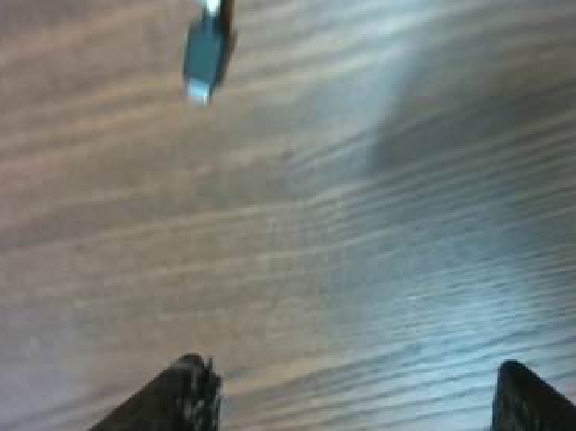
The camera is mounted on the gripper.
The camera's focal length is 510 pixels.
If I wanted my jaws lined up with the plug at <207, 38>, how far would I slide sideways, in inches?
For the plug at <207, 38>: 2.0 in to the left.

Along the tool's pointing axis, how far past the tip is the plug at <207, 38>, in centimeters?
Roughly 10.3 cm.

